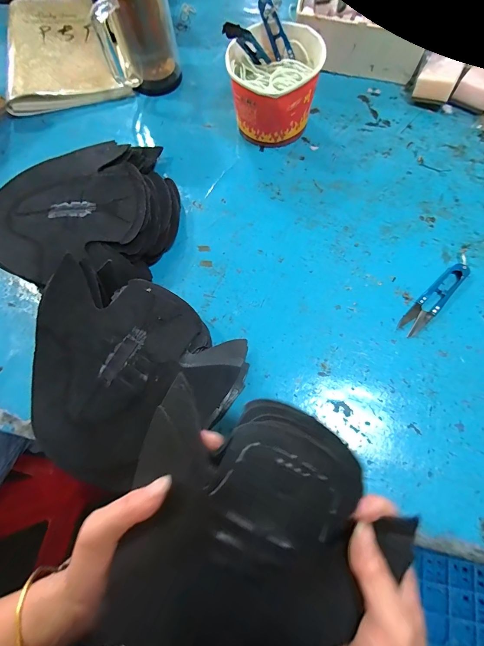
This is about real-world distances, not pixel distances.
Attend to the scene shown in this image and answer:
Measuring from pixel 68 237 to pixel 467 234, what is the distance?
0.450 meters

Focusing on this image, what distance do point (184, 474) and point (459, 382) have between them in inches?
11.12

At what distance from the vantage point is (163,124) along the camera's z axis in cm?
45.8

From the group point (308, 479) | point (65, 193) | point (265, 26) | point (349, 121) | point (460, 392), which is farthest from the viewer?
point (349, 121)

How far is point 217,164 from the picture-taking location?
425 millimetres

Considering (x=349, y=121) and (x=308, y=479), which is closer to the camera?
(x=308, y=479)

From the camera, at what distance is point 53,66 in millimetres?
486

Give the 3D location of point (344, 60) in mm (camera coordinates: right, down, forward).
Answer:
(149, -381, 457)

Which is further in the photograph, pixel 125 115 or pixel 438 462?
pixel 125 115

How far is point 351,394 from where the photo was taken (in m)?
0.316

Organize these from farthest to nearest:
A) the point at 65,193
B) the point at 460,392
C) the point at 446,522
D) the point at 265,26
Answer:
the point at 265,26, the point at 65,193, the point at 460,392, the point at 446,522

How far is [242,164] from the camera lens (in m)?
0.423

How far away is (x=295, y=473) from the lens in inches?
7.97

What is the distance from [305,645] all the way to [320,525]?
0.297 feet

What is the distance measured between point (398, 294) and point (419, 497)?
20.1 cm

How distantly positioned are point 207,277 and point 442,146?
0.363 meters

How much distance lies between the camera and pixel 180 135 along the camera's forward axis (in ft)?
1.473

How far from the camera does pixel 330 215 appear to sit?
1.277 ft

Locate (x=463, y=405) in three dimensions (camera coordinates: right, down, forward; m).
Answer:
(0.218, 0.081, 0.309)

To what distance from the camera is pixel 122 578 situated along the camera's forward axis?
0.206 meters

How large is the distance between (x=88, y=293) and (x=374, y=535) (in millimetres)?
303

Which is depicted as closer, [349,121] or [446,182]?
[446,182]

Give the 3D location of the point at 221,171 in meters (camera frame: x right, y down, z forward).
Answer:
(-0.028, -0.204, 0.422)
